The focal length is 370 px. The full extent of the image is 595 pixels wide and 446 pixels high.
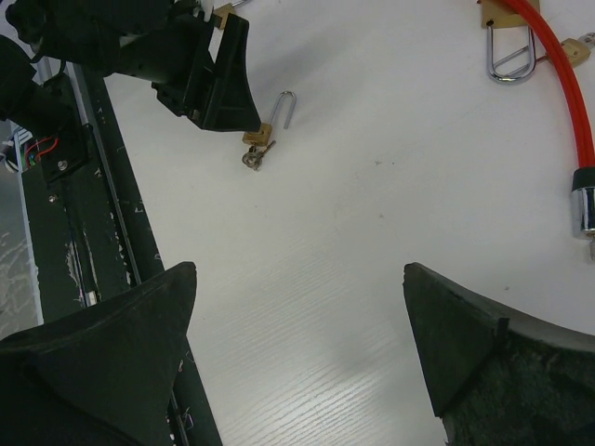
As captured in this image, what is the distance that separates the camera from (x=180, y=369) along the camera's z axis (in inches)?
15.18

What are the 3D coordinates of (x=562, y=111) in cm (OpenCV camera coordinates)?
(25.8, -11.4, 35.4)

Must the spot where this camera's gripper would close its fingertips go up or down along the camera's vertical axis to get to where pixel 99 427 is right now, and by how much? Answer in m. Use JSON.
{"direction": "down", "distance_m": 0.026}

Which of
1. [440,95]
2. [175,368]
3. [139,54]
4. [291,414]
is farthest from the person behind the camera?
[440,95]

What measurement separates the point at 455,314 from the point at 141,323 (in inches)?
3.41

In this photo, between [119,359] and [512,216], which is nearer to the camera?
[119,359]

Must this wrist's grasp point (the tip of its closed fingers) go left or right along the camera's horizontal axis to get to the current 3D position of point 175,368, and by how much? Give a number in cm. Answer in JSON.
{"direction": "left", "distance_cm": 4.3}

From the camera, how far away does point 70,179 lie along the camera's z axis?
503 millimetres

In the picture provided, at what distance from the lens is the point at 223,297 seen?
0.385m

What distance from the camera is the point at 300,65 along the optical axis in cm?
46.4

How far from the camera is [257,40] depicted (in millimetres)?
501

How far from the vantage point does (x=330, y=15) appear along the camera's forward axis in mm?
480

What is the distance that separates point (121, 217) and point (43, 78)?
331 mm

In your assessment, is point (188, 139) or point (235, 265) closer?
point (235, 265)

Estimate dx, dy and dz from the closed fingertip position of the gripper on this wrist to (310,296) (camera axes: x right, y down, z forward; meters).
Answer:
(0.010, 0.050, 0.210)

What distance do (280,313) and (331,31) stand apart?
1.190ft

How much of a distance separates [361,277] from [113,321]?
286 millimetres

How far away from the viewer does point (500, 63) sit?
38.8 cm

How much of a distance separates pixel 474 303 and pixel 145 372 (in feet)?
0.308

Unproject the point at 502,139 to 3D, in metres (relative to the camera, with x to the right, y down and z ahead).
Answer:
(0.202, -0.088, 0.361)

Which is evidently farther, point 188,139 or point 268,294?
point 188,139

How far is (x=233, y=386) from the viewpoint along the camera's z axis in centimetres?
35.0

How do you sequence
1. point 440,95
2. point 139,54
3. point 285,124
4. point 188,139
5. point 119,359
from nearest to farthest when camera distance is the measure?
point 119,359, point 139,54, point 440,95, point 285,124, point 188,139

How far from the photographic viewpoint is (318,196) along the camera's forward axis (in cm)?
39.4

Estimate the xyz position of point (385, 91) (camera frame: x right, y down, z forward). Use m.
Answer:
(0.097, -0.156, 0.417)

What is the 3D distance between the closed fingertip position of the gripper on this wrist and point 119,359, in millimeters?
76

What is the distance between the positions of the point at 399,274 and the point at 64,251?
0.409m
